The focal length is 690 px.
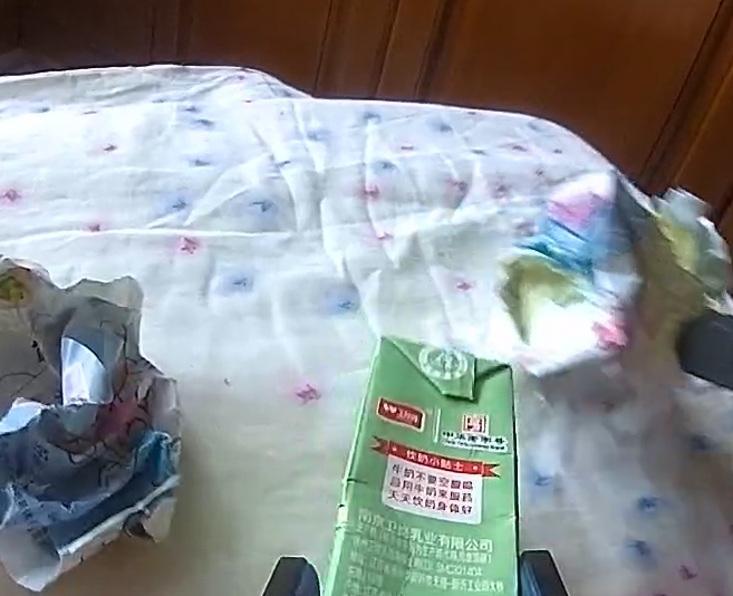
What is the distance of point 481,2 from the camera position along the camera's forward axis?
74.2 cm

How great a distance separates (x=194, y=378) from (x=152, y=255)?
0.188 ft

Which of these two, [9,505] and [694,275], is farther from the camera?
[694,275]

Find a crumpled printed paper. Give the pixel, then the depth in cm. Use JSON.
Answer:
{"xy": [67, 413], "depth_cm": 13.2}

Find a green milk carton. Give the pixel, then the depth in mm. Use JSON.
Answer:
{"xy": [424, 525], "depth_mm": 111}

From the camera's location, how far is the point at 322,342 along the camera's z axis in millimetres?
212

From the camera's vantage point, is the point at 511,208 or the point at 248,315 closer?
the point at 248,315

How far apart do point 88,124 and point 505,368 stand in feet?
0.739

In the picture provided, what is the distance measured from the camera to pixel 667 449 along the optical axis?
204mm

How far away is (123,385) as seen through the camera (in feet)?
0.500

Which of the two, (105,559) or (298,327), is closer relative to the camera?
(105,559)

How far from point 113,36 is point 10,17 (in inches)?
13.14

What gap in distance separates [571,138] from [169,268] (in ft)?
0.801

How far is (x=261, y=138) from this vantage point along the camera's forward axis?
29.5 cm

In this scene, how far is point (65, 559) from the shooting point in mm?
124

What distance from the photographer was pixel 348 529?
0.356ft

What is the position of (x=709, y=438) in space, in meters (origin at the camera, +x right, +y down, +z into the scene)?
(0.116, 0.045, 0.210)

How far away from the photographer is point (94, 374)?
13.9 centimetres

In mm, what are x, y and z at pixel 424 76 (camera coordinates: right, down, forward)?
(69, -280, 835)
